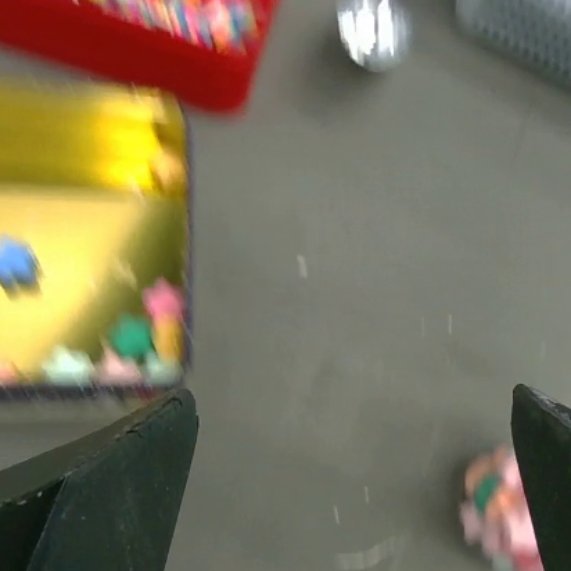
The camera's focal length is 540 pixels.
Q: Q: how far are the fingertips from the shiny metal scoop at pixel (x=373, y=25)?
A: 0.377 meters.
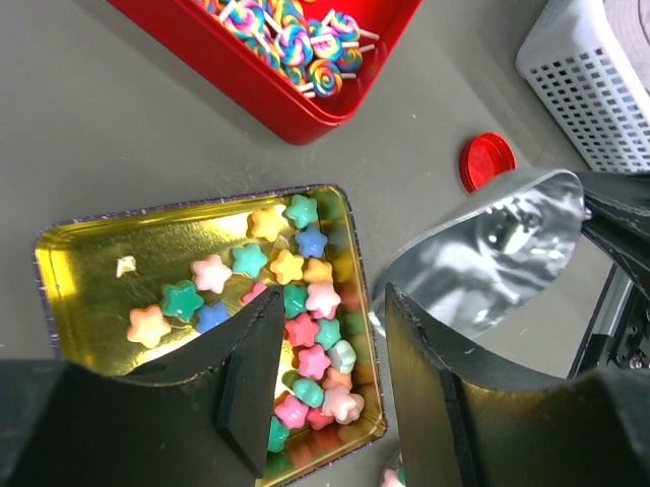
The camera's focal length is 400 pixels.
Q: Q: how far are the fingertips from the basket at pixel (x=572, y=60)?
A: 0.345 meters.
